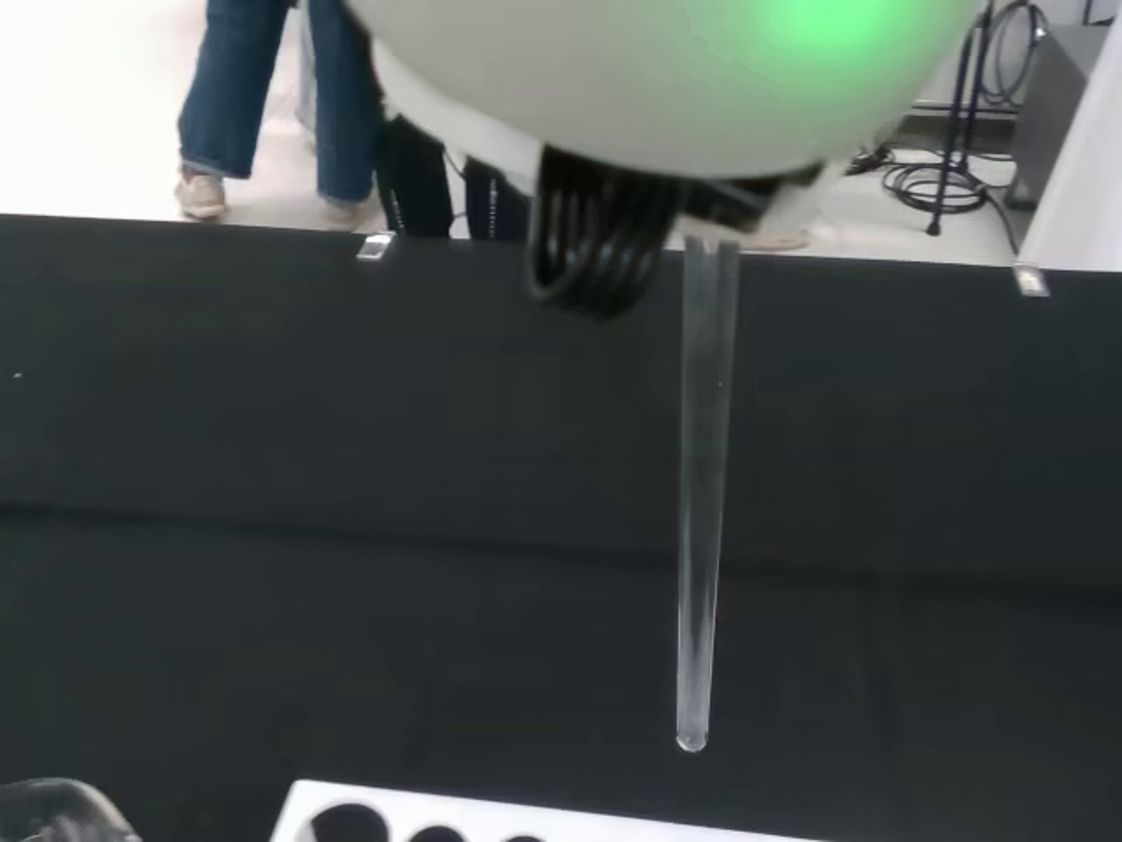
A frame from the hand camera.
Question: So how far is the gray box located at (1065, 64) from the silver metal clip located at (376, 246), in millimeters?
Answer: approximately 1848 mm

